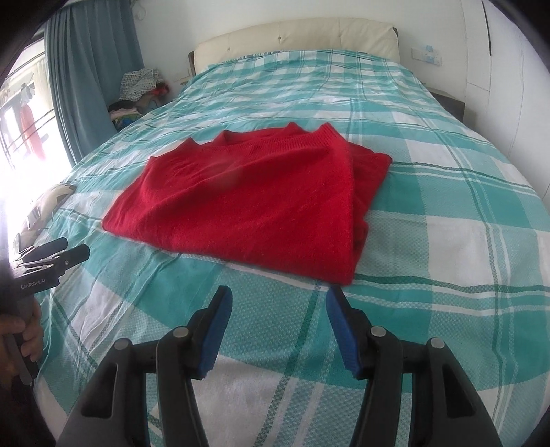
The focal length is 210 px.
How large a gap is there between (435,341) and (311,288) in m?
0.10

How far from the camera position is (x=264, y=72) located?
103.0cm

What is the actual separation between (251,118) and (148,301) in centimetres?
42.8

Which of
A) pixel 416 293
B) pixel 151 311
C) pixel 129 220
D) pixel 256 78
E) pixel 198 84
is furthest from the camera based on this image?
pixel 198 84

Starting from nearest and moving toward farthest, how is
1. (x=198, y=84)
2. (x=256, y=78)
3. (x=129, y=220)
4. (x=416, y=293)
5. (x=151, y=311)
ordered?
(x=416, y=293) → (x=151, y=311) → (x=129, y=220) → (x=256, y=78) → (x=198, y=84)

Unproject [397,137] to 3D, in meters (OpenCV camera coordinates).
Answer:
(0.196, -0.163, 0.279)

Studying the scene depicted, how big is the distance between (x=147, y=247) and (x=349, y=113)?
1.529ft

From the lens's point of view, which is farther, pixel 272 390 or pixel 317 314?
pixel 317 314

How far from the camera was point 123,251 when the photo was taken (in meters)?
0.22

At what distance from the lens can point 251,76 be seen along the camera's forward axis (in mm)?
1043

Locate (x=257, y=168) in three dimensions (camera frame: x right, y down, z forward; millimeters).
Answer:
(-22, -75, 223)

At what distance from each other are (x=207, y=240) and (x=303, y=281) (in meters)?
0.09

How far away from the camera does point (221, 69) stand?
115.4cm

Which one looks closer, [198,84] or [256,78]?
[256,78]

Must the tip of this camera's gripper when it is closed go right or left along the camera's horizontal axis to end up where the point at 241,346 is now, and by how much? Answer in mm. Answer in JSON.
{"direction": "left", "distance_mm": 26}

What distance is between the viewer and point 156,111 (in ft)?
3.56

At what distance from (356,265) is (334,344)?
6.9 centimetres

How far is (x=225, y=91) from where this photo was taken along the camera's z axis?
941mm

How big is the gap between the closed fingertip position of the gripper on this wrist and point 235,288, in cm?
4.8

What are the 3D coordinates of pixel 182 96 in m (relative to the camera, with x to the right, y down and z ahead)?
(-0.722, -1.062, 1.227)

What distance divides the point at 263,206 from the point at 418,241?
0.15 meters

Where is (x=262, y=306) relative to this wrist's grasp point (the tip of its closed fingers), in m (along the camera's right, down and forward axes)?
(-0.012, 0.014, 0.020)

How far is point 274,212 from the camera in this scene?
194mm

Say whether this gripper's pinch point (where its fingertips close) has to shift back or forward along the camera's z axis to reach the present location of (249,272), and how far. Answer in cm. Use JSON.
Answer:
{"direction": "forward", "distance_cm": 4.2}

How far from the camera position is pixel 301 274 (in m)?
0.16

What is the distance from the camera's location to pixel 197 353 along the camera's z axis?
6.6 centimetres

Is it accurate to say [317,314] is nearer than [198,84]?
Yes
